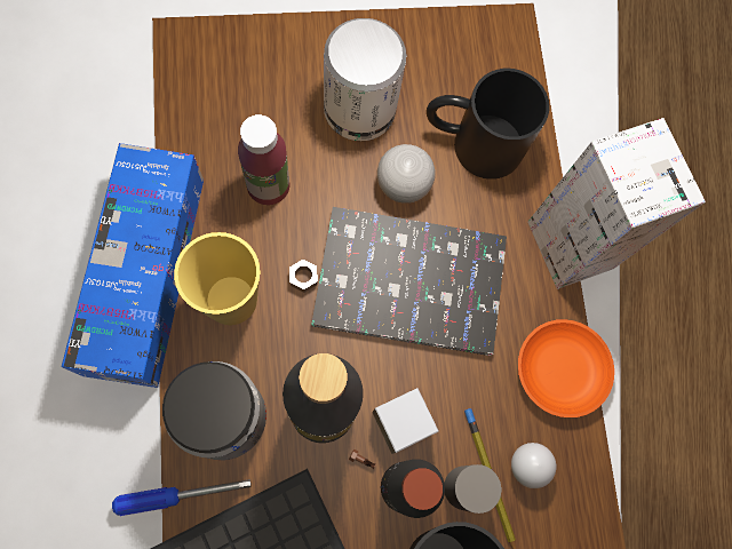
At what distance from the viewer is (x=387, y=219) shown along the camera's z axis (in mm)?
735

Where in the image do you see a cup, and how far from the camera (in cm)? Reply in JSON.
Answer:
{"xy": [219, 277], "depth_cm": 71.1}

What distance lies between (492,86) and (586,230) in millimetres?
179

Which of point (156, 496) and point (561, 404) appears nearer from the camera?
point (156, 496)

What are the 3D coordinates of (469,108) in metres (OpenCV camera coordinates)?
(0.096, -0.154, 0.693)

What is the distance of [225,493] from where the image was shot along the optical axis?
0.671 m

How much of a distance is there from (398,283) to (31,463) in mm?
367

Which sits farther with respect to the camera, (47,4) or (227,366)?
(47,4)

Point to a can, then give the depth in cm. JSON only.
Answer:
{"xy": [363, 78], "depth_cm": 66.4}

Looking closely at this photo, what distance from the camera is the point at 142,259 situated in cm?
65.9

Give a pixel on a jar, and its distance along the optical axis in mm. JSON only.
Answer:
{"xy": [214, 411], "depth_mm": 586}

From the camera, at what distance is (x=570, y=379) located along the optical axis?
711 mm

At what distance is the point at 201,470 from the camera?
2.214 ft

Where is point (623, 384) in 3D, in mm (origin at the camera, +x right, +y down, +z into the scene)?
(543, 232, 1576)

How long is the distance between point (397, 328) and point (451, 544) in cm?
19.9

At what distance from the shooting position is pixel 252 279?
686mm

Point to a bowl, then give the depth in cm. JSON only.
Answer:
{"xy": [566, 368], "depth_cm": 71.4}

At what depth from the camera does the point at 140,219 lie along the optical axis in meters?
0.668

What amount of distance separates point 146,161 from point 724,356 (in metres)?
1.365

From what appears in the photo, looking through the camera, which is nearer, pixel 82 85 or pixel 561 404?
pixel 561 404

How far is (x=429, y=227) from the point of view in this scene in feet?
2.414
